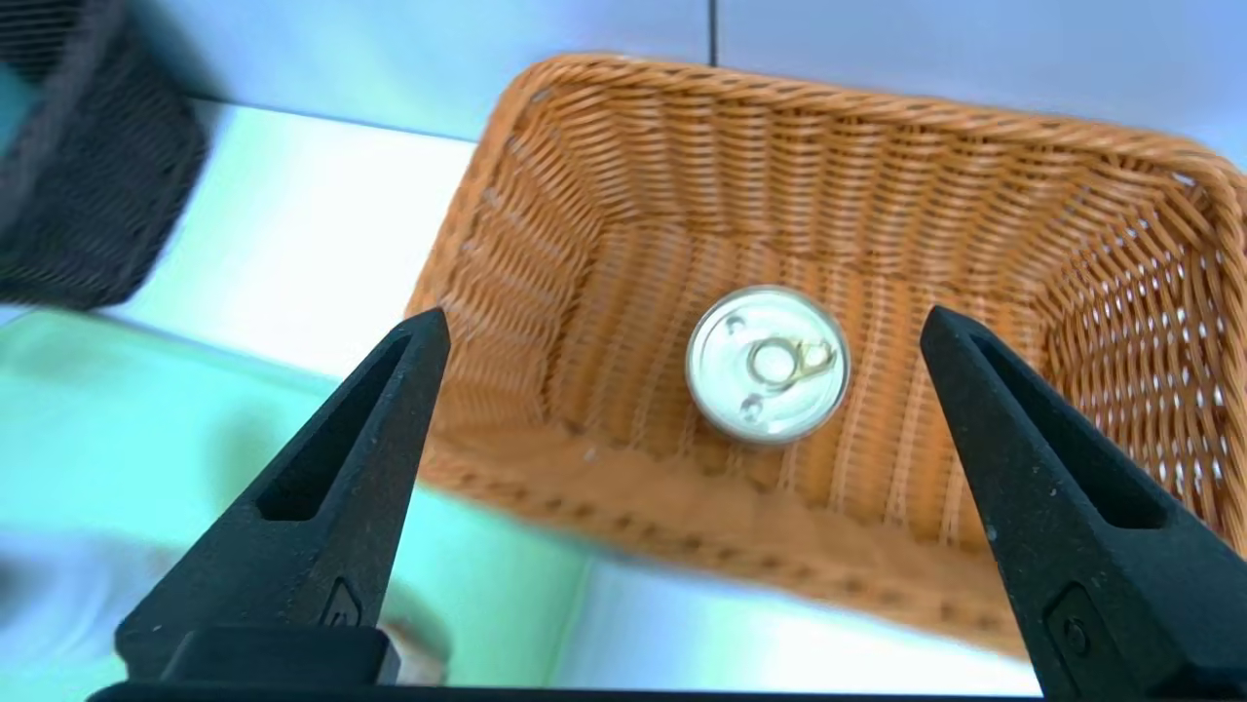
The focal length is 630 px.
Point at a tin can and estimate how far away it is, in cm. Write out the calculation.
Pixel: (768, 347)
Opposite edges: (705, 315), (827, 416)
Size in pixels = √((827 − 705)² + (416 − 315)²) = 158 px
Physical size ≈ 6.6 cm
Depth = focal length × physical size ÷ size in pixels = 630 × 6.6 ÷ 158 = 26.3 cm
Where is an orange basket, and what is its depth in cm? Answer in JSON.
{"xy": [673, 183], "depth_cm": 31.4}
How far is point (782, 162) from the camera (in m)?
0.282
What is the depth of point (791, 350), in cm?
26.6
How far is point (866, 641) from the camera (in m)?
0.269
